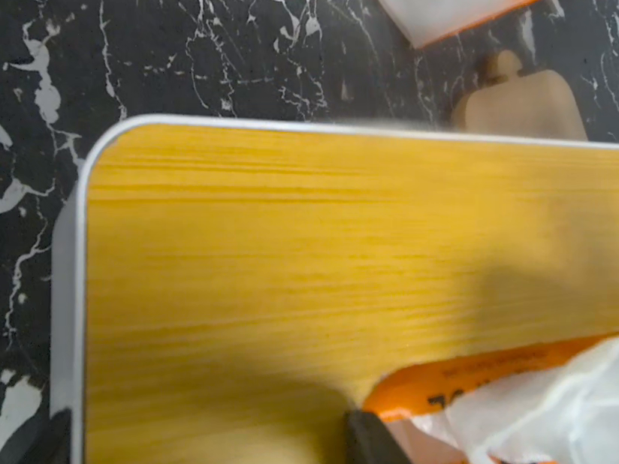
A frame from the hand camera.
1. How far away from the viewer does the surface at (458,191) sit? A rough figure will do. Tell me briefly.
Approximately 122 mm.
2. how about the surface at (599,7), is it farther than 210 mm from the camera
Yes
3. How far is the surface at (246,114) located from the surface at (458,191)? A rough figure will do. Tell me briefly.
roughly 110 mm
4. Is the surface at (151,69) nearer to the camera than the surface at (455,143), or the other way round? Tell me briefly.
The nearer one is the surface at (455,143).
